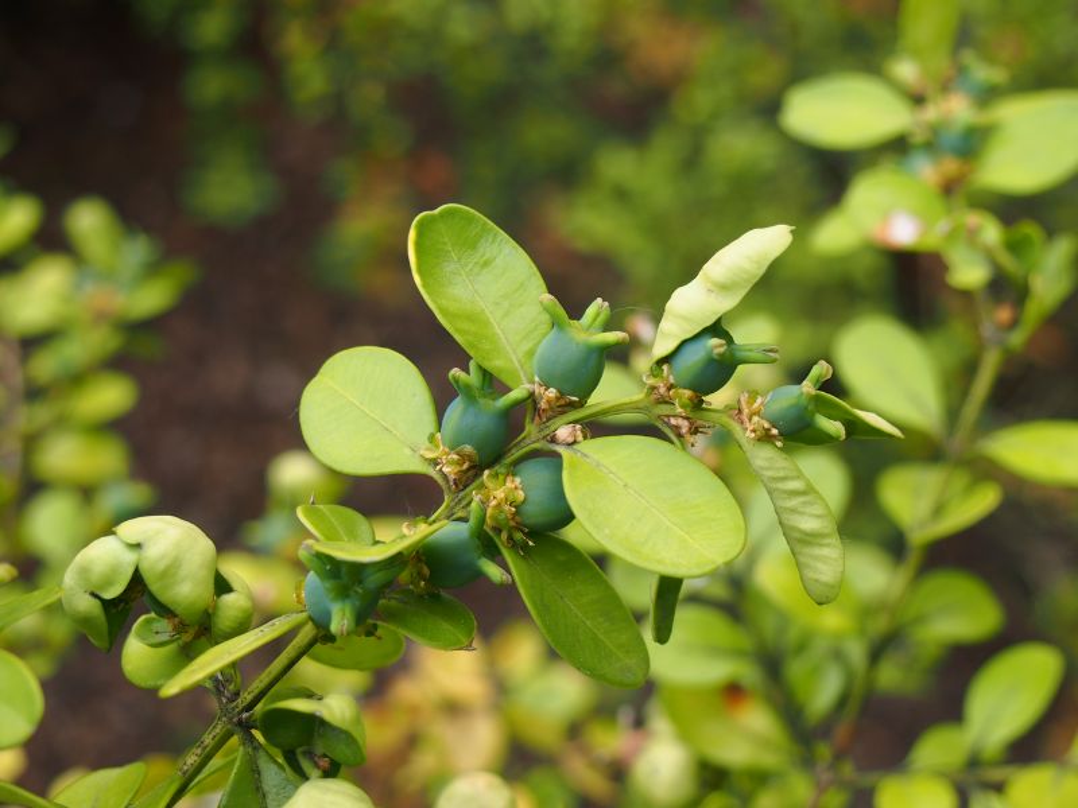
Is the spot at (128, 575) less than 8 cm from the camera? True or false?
False
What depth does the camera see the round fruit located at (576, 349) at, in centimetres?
18.3 cm
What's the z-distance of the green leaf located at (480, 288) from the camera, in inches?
7.7 in
